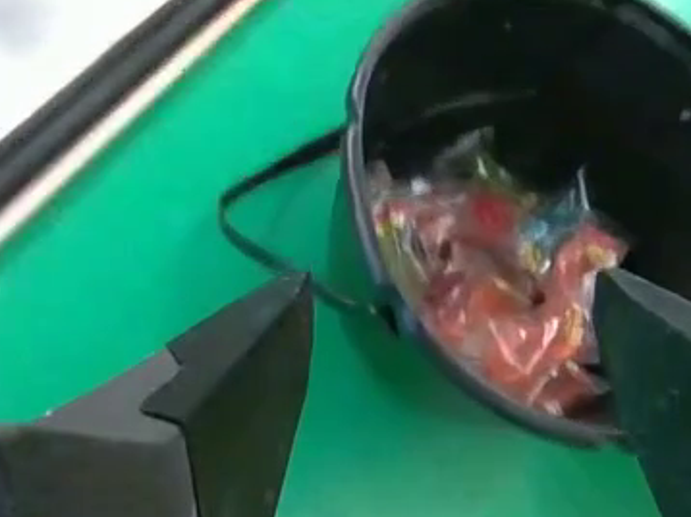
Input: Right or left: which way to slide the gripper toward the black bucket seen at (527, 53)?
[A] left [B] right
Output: B
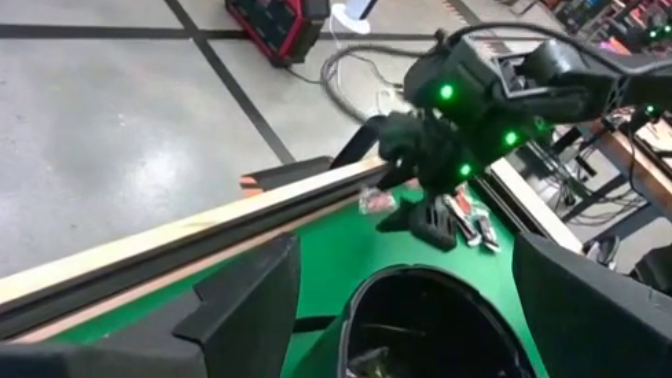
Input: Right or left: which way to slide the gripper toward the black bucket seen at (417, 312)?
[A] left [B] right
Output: B
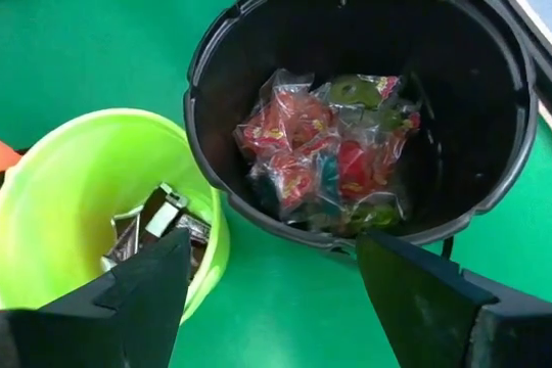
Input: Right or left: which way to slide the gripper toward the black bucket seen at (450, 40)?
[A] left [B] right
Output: B
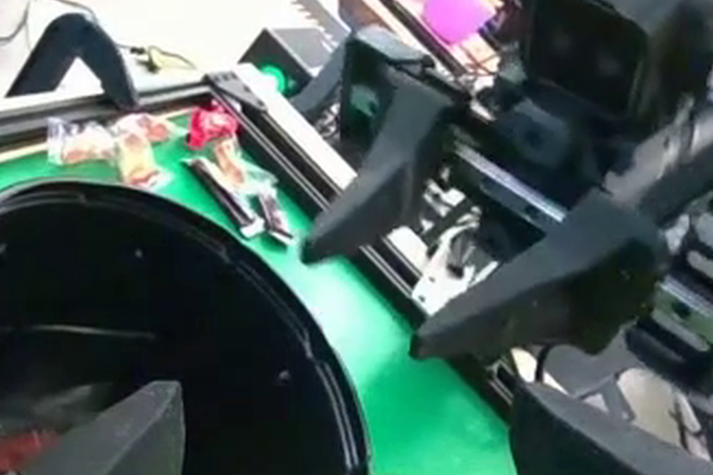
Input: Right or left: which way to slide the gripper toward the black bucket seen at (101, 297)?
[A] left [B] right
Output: A
